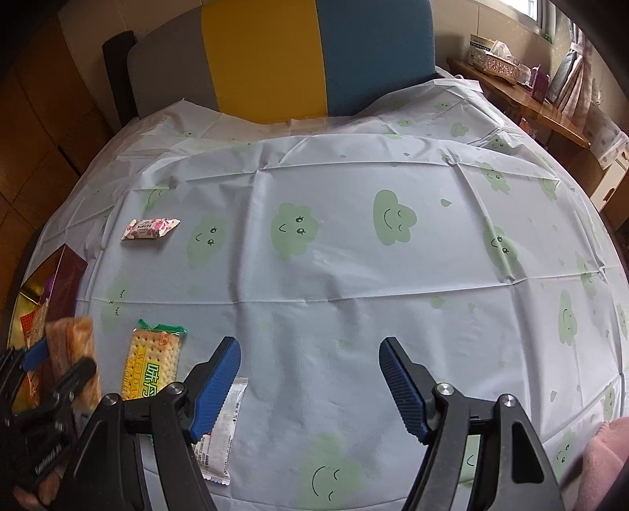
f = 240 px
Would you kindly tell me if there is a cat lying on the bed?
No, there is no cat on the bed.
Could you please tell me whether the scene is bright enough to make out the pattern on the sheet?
Yes, the light is bright enough to see the green smiling shapes clearly.
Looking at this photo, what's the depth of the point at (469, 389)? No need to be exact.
14 cm or so.
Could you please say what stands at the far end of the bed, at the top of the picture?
It is a padded headboard with grey, yellow and blue panels.
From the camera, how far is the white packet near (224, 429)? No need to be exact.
Estimated at 14 cm.
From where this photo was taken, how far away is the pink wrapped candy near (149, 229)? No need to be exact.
23 cm.
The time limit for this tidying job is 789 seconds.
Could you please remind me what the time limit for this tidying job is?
789 seconds
